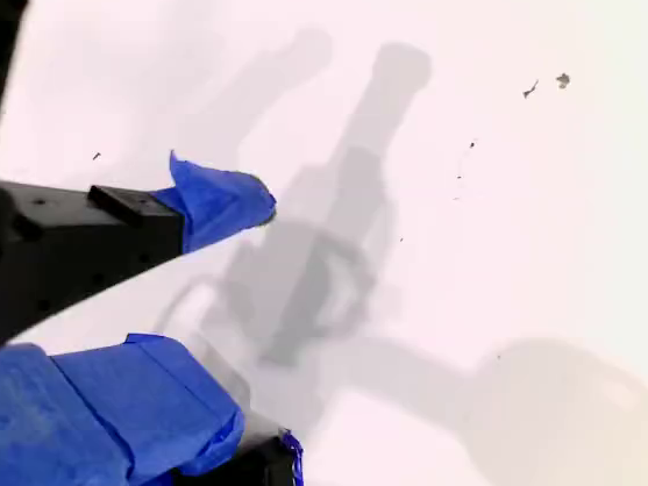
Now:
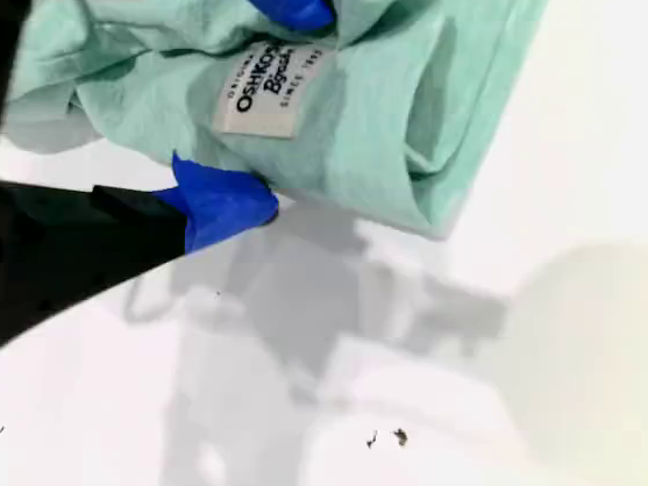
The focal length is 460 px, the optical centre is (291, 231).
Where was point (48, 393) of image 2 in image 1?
[145, 166]
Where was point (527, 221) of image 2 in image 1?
out of view
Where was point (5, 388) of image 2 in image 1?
[84, 171]
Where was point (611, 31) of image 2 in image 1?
out of view
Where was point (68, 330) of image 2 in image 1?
[187, 105]
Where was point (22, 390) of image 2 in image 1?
[109, 168]
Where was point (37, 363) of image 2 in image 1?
[137, 140]
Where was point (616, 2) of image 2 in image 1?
out of view
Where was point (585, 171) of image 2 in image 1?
out of view
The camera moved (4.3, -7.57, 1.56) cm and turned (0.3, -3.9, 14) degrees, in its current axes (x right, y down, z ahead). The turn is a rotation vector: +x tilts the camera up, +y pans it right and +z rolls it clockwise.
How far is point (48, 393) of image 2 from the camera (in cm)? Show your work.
In image 1: (145, 166)
Lens distortion: small
With the camera's turn undone = (145, 166) rotated by (-0.3, 3.9, -14) degrees = (168, 202)
Disparity in y = 202 − 393 = -191 px
Pixels from centre = 202 − 231 = -29 px
Depth = (focal length × move down − pixels from centre × move ahead) ÷ disparity = (460 × (-7.57) − (-29) × 1.56) ÷ (-191) = (-3482.2 − (-45.24)) ÷ (-191) = -3436.96 ÷ (-191) = 18.0 cm
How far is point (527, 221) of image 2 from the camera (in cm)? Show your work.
In image 1: out of view, so can't triangulate
Depth ≈ 7.4 cm
